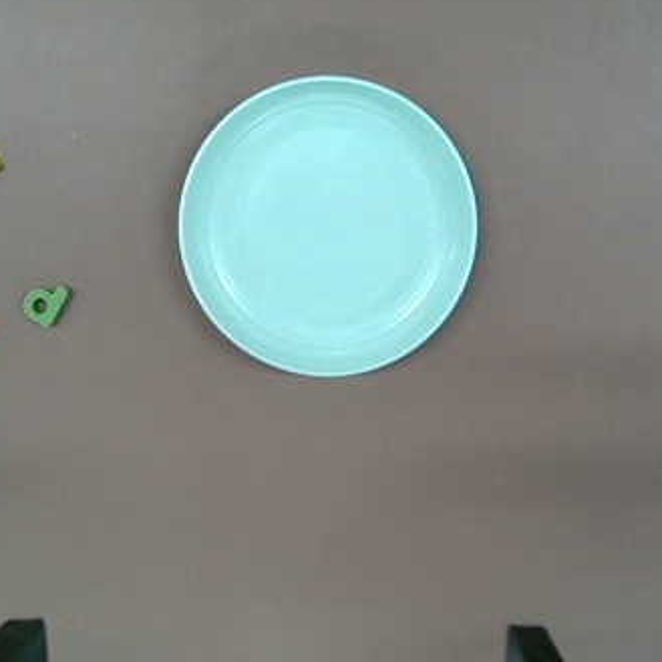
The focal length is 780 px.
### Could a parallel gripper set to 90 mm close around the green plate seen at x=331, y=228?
no

